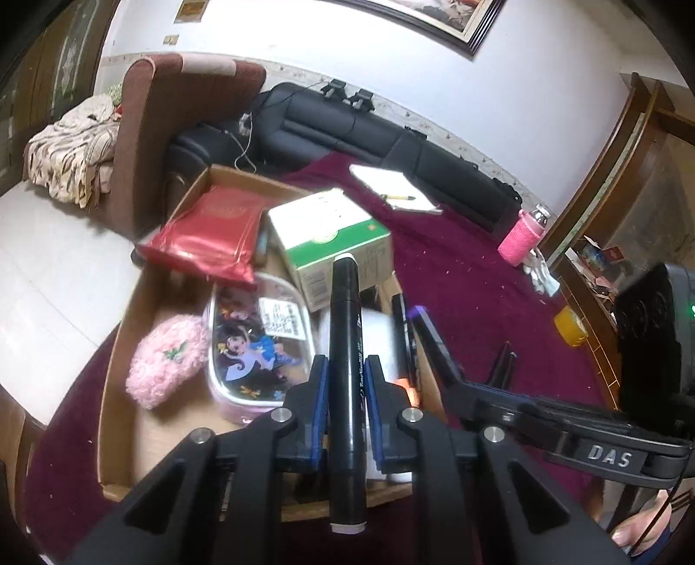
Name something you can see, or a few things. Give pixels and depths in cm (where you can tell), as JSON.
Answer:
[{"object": "pen", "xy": [399, 197], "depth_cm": 56.5}, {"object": "red pouch", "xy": [209, 235], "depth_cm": 16.0}, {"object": "pink-sleeved bottle", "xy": [524, 235], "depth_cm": 58.5}, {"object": "green-and-white carton", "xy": [335, 244], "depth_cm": 18.0}, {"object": "open cardboard box", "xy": [113, 391]}, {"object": "cartoon pencil case", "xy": [256, 348], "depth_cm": 14.3}]

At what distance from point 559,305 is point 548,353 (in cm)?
35.3

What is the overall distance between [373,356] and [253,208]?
15.8 centimetres

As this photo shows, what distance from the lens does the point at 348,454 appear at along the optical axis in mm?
87

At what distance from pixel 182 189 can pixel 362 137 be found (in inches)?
38.93

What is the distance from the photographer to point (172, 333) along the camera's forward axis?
0.376ft

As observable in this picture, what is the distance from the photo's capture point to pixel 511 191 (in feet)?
4.872

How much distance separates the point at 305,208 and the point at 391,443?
0.196 m

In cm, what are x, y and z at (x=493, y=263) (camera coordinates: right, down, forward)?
(35.2, -7.0, 57.1)

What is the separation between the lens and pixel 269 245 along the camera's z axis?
7.94 inches

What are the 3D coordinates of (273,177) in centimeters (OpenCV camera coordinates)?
(-37.6, -58.7, 123.2)

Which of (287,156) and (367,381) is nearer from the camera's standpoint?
(367,381)

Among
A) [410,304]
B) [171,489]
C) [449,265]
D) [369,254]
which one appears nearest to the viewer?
[171,489]

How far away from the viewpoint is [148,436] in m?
0.105

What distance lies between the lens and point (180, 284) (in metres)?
0.179

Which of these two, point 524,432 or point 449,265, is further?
point 449,265

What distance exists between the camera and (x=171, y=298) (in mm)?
169

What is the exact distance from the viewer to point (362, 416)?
10.2 centimetres
